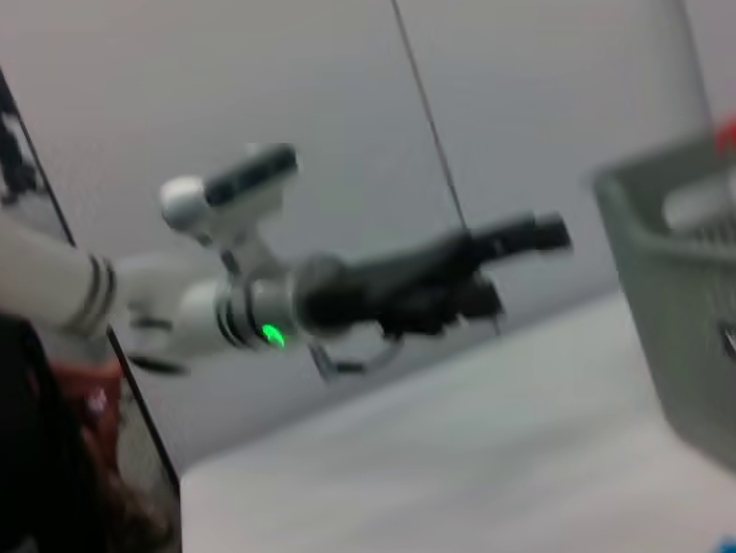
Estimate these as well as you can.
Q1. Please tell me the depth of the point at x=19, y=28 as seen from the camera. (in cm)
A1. 82.4 cm

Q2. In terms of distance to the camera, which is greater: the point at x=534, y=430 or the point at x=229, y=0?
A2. the point at x=229, y=0

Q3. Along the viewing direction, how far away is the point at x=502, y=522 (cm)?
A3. 55.1 cm

